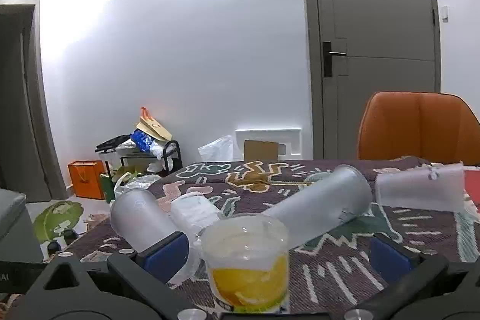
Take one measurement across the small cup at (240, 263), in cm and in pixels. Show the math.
Physical size ≈ 5.4 cm
Endpoints: (206, 264), (288, 263)
Size in pixels = sqrt((288 - 206)^2 + (264 - 263)^2) = 82 px
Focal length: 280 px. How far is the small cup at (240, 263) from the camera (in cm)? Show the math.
Distance from the camera = focal length * physical size / size in pixels = 280 * 5.4 / 82 = 18.4 cm
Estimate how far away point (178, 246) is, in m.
0.12
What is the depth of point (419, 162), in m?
0.63
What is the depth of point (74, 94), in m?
2.03
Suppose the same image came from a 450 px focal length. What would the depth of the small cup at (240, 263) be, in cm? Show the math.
Distance from the camera = focal length * physical size / size in pixels = 450 * 5.4 / 82 = 29.6 cm
